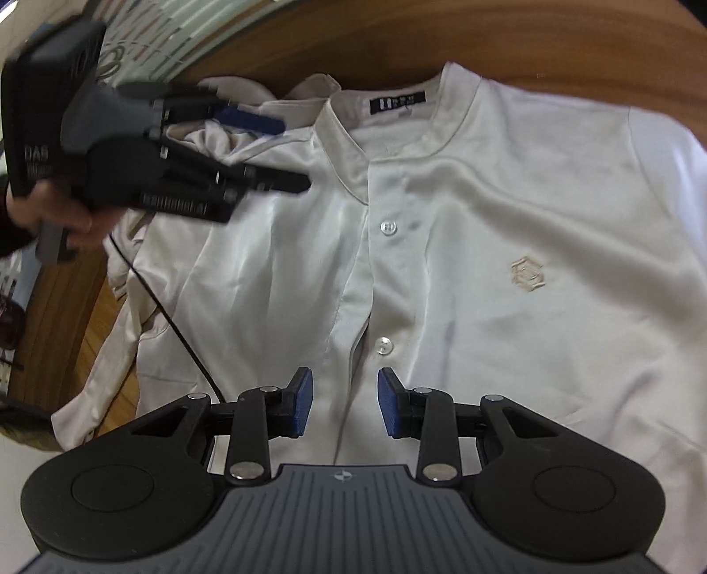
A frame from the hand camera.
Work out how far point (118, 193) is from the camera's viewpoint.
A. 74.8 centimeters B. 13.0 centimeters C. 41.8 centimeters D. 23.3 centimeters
B.
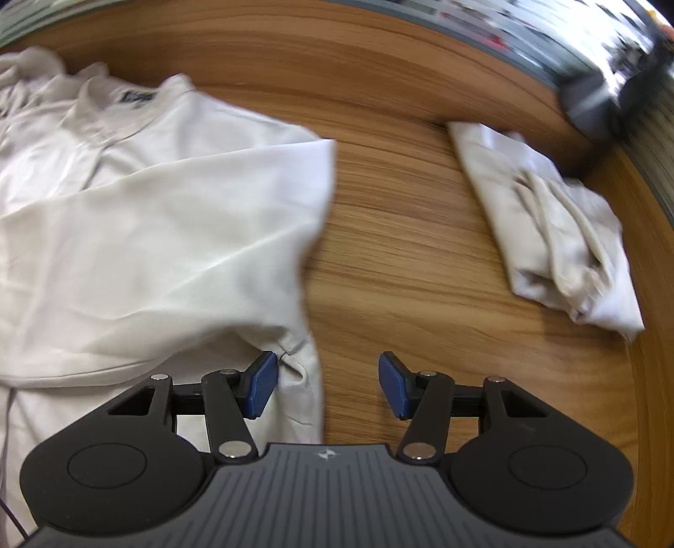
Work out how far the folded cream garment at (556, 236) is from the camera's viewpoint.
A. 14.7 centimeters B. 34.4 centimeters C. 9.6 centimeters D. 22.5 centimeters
D.
